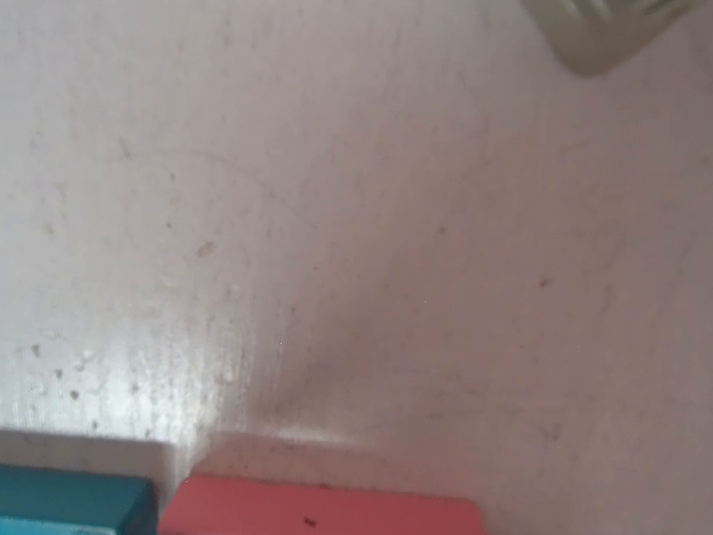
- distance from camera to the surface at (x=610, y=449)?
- 9.2 centimetres
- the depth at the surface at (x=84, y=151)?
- 8.5 centimetres
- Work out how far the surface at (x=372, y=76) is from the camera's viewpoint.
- 8.0 centimetres
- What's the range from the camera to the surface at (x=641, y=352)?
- 8.7 centimetres
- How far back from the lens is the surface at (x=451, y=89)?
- 8.0 centimetres
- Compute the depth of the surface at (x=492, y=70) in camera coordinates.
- 7.9 centimetres
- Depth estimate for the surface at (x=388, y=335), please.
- 9.0 centimetres
